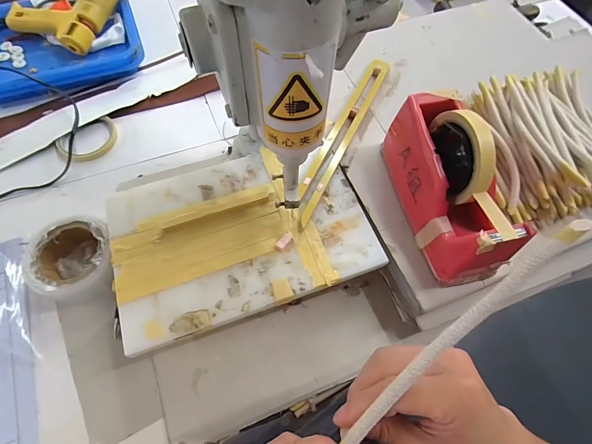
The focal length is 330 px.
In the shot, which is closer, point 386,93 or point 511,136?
point 511,136

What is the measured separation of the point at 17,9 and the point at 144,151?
0.354 m

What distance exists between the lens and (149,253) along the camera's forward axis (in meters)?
0.379

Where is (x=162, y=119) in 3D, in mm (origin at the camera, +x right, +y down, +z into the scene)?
(-216, -166, 537)

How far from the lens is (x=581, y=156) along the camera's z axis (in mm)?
385

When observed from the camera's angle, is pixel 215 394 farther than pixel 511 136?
No

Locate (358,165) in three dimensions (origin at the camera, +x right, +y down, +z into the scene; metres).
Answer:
(0.084, -0.075, 0.443)

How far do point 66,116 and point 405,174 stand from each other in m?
0.513

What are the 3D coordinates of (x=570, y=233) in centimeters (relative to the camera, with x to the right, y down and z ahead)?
(14.9, 0.6, 18.1)

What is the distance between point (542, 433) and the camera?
110.9 centimetres

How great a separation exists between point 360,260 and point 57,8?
675 millimetres

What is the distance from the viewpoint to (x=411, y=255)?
1.278ft

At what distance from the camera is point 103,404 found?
0.365 m

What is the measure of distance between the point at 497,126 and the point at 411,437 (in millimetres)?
395

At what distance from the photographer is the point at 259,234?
397mm

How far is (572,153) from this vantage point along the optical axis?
39.0cm

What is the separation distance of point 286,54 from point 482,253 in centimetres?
24.5

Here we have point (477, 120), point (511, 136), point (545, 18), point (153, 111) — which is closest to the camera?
point (477, 120)

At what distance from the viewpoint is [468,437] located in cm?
20.2

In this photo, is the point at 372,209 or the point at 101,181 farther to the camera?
the point at 101,181

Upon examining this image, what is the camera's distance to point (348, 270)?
0.381 m

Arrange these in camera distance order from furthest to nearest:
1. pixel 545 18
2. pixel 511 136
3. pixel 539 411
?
pixel 539 411, pixel 545 18, pixel 511 136

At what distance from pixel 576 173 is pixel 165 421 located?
53.0cm
